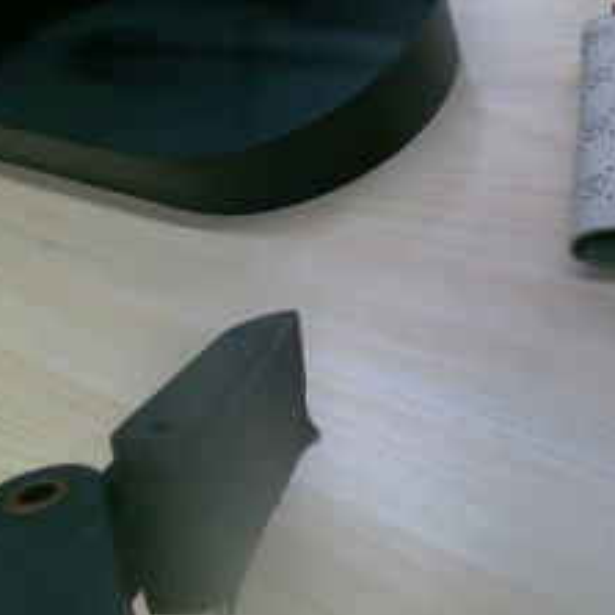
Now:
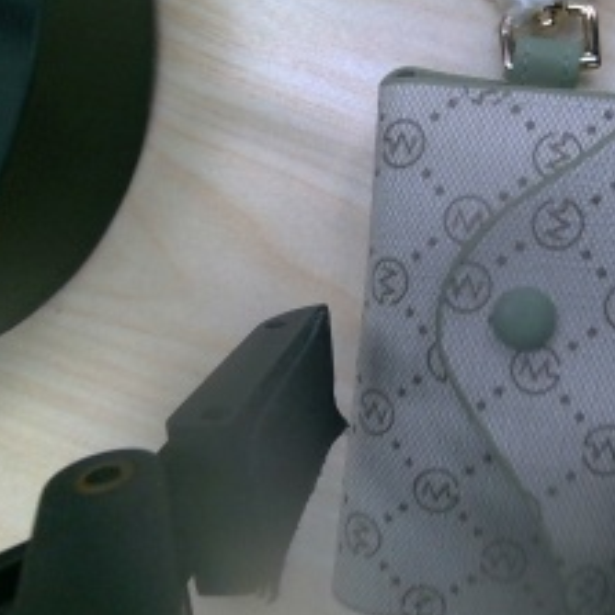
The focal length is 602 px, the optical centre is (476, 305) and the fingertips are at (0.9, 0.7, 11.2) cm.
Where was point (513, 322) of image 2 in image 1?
out of view
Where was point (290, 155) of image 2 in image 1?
[531, 92]
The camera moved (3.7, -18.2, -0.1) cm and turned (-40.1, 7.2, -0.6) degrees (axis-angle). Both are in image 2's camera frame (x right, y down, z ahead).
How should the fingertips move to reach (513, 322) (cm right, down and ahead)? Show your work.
Match in image 1: out of view, so can't triangulate
Depth ≈ 9.7 cm
Right of the camera = (x - centre x) * depth / focal length = (513 - 476) * 9.7 / 602 = 0.6 cm
Down from the camera = (y - centre y) * depth / focal length = (322 - 305) * 9.7 / 602 = 0.3 cm
Offset = (right, down, depth) - fingertips = (0.6, 0.3, 9.7) - (0.9, 0.7, 11.2) = (-0.3, -0.4, -1.5) cm
Between the fingers? yes
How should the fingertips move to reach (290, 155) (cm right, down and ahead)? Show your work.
Match in image 1: (531, 92)
Lens distortion: small
Corrected for the turn = (531, 92) rotated by (40.1, -7.2, 0.6) degrees = (473, -714)
Parallax in y = -714 - 155 = -869 px
Pixels from centre = -714 - 305 = -1019 px
Depth = (focal length * move down - pixels from centre * move ahead) / parallax = (602 * (-18.2) - (-1019) * (-0.1)) / (-869) = (-10956.4 - 101.9) / (-869) = -11058.3 / (-869) = 12.7 cm
Right of the camera = (x - centre x) * depth / focal length = (290 - 476) * 12.7 / 602 = -3.9 cm
Down from the camera = (y - centre y) * depth / focal length = (155 - 305) * 12.7 / 602 = -3.2 cm
Offset = (right, down, depth) - fingertips = (-3.9, -3.2, 12.7) - (0.9, 0.7, 11.2) = (-4.8, -3.9, 1.5) cm
Between the fingers? no
